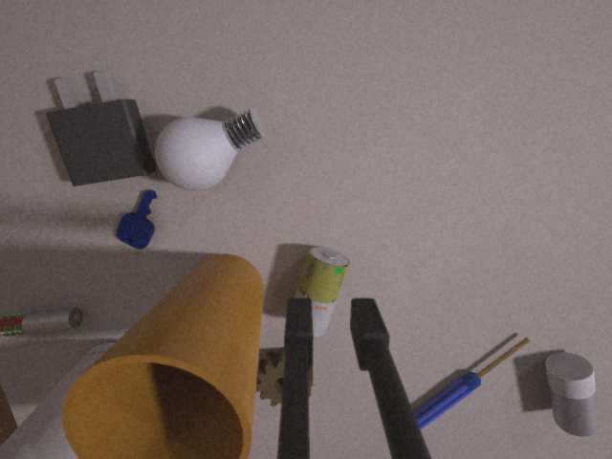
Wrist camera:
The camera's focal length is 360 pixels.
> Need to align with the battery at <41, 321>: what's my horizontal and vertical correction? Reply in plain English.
Approximately 18.2 cm to the left and 6.2 cm down.
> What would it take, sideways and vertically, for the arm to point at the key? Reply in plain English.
The move is 11.2 cm to the left and 0.3 cm up.
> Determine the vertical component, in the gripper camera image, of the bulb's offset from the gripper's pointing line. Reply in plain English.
5.1 cm up in the tool frame.
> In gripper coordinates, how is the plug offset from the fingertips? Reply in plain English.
12.0 cm to the left, 5.7 cm up and 9.2 cm forward in the gripper frame.
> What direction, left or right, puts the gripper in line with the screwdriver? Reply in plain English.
Going by the photo, right.
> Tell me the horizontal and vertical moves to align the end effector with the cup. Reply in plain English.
Translate 7.7 cm to the left and 6.9 cm down.
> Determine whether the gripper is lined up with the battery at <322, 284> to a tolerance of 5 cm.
yep
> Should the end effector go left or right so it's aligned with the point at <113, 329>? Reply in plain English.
I'd say left.
